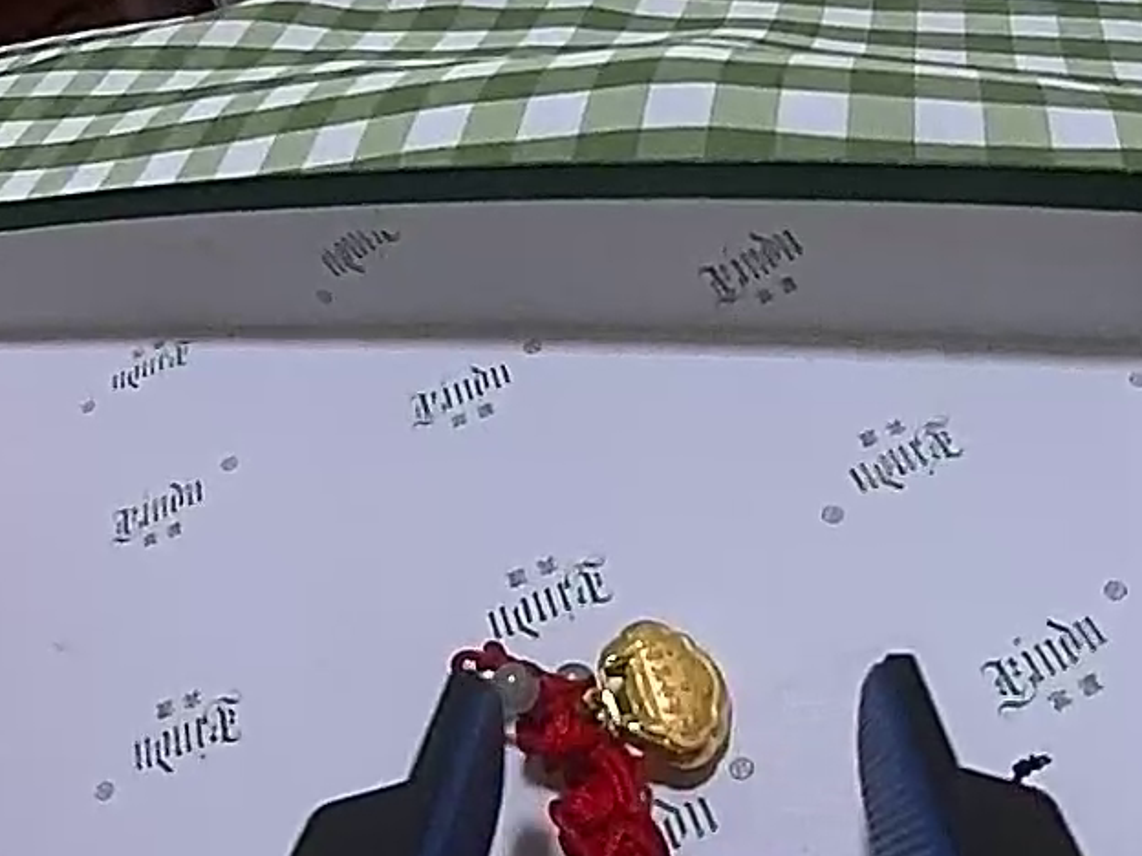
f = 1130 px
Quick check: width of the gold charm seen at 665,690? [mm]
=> Probably around 21 millimeters.
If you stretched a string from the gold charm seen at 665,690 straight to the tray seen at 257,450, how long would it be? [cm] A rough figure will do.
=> Roughly 10 centimeters in a straight line.
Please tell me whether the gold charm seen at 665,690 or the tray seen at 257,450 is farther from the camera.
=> The tray, it's more distant.
